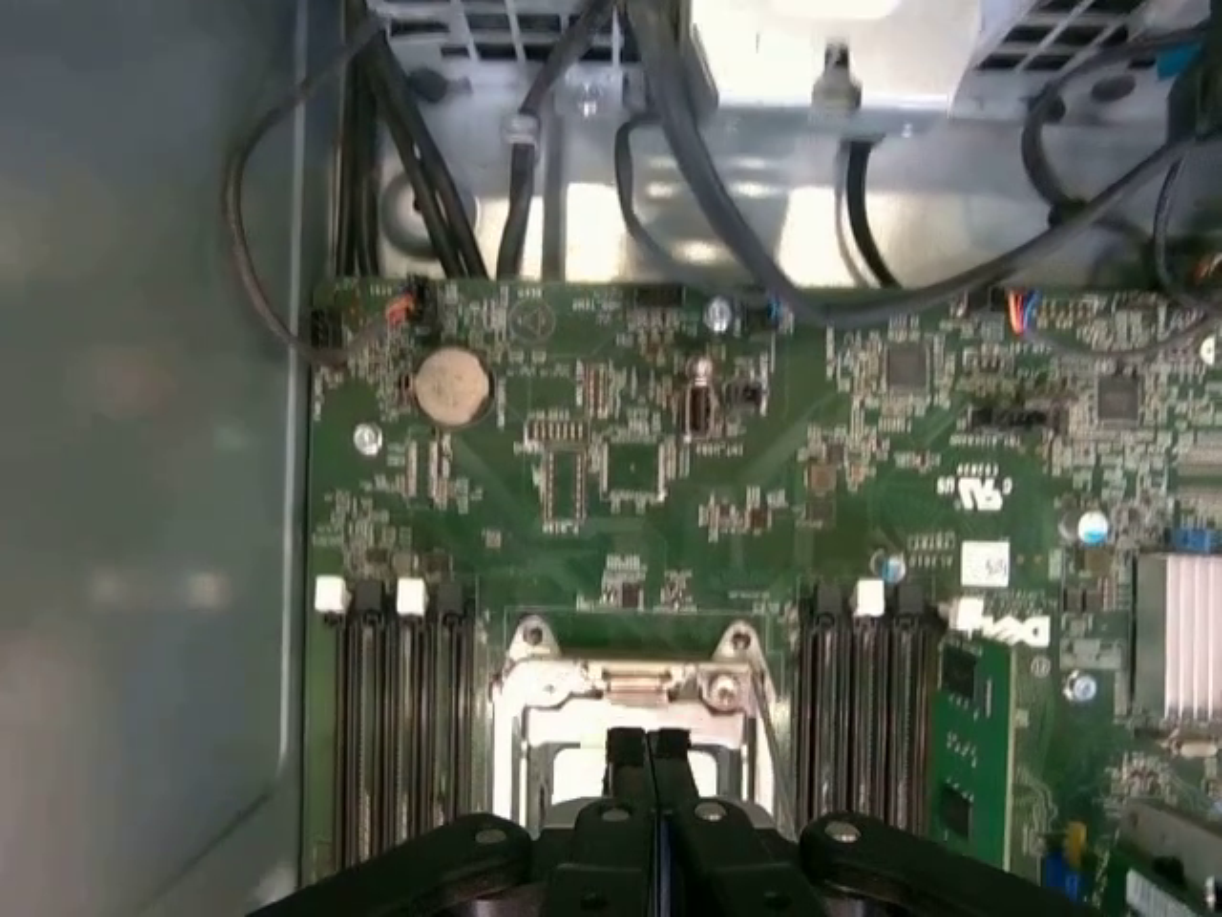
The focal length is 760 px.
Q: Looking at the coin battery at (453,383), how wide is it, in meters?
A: Approximately 0.021 m.
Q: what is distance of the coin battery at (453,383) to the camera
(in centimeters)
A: Approximately 20.0 cm.
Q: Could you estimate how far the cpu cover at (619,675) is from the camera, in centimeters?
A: Approximately 19.9 cm.
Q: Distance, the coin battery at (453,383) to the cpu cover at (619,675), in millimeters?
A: Approximately 88 mm.
